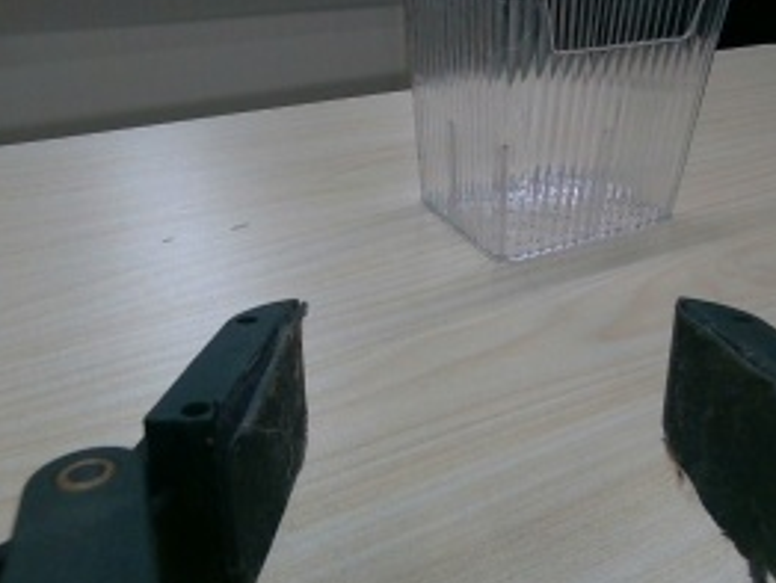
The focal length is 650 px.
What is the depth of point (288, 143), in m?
0.413
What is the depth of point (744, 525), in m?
0.081
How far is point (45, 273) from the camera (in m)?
0.268
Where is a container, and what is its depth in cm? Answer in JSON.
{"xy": [573, 72], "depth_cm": 23.5}
